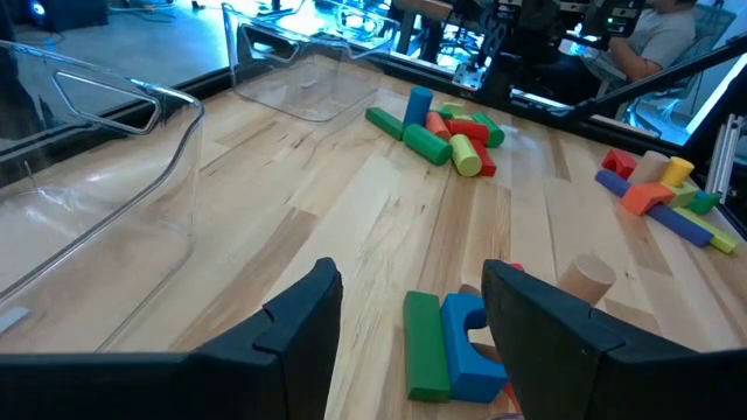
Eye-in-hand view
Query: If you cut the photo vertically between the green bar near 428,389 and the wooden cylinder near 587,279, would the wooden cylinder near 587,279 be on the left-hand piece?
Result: no
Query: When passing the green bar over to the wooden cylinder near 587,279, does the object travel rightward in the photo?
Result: yes
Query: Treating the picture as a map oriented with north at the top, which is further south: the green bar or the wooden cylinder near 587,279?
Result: the green bar
